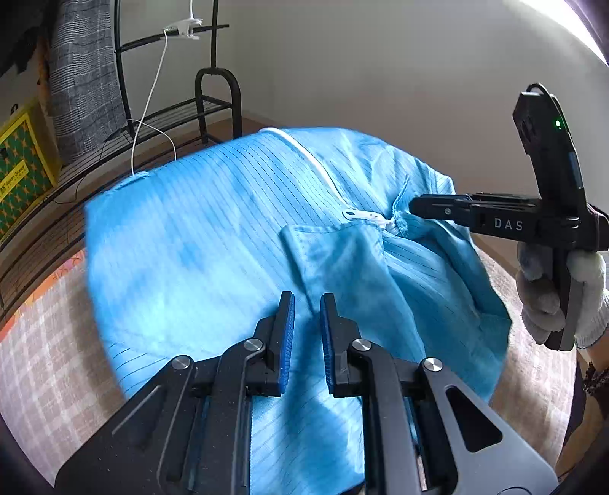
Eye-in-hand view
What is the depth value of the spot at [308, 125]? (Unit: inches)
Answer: 36.0
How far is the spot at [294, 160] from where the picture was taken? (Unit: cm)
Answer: 16.6
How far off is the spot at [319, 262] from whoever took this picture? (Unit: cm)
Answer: 14.0
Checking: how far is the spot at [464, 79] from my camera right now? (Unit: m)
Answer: 0.419
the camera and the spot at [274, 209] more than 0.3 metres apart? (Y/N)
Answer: N
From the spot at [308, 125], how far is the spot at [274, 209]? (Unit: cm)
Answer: 90.2
